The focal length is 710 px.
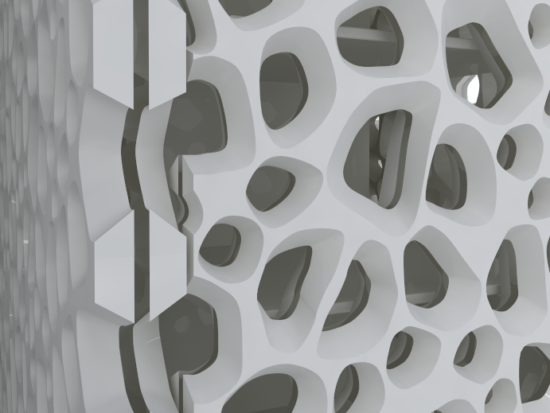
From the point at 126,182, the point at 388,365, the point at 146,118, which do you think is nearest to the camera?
the point at 146,118

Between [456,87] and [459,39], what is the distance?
35.1 inches

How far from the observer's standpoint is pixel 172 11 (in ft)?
3.07

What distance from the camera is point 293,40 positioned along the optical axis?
3.41 ft

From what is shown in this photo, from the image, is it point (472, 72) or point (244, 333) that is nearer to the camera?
point (244, 333)

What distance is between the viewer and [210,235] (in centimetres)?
197

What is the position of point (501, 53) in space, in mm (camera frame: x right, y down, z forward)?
(406, -273, 1227)

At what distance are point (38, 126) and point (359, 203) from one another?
71 centimetres

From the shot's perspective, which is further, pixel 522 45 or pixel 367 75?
pixel 522 45

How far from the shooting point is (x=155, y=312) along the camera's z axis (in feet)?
3.14

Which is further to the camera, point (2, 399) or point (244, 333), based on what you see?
point (2, 399)

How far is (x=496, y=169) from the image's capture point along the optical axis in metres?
1.18

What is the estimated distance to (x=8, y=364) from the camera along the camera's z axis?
2.27 m

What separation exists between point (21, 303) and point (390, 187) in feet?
3.66

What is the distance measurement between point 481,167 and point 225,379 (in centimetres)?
56

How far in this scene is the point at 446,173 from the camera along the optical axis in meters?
2.08

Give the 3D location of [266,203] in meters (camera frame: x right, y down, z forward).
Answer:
(-0.02, -0.01, 2.03)

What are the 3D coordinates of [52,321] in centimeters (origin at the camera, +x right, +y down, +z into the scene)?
(-40, 21, 133)

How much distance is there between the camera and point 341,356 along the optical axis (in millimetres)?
1085

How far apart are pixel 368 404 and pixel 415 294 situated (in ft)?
0.84

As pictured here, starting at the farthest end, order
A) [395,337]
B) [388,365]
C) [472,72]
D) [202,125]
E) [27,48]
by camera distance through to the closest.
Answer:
[395,337] > [202,125] > [472,72] > [27,48] > [388,365]

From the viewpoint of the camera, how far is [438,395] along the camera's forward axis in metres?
1.16

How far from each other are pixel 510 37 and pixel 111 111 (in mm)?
695
